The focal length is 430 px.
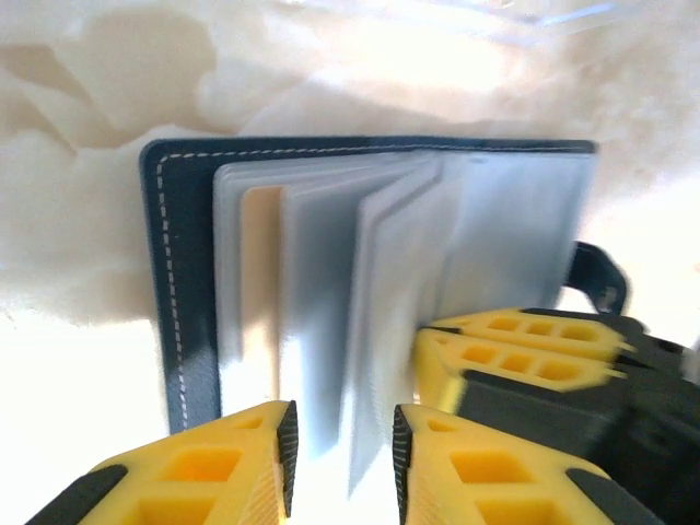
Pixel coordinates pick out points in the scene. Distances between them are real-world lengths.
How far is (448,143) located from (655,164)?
134 mm

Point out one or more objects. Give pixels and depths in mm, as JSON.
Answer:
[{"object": "card holder", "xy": [179, 284], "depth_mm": 107}]

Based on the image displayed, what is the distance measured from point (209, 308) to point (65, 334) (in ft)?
0.110

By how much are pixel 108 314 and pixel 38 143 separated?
41mm

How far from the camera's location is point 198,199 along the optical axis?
101 mm

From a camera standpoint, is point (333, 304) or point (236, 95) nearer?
point (236, 95)

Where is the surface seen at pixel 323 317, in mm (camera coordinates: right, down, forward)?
(-6, 15, 123)

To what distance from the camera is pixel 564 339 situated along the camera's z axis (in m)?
0.131

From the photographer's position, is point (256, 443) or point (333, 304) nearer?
point (256, 443)

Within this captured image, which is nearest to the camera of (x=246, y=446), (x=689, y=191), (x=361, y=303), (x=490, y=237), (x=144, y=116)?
(x=246, y=446)

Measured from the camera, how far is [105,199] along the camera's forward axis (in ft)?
0.312

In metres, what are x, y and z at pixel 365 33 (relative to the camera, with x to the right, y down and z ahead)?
(0.006, -0.060, 0.111)

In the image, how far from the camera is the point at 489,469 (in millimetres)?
72

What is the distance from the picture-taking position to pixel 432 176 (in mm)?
132

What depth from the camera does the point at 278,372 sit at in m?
0.128

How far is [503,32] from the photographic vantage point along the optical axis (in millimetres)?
132

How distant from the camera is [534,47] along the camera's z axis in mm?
140

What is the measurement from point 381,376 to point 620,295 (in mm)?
95
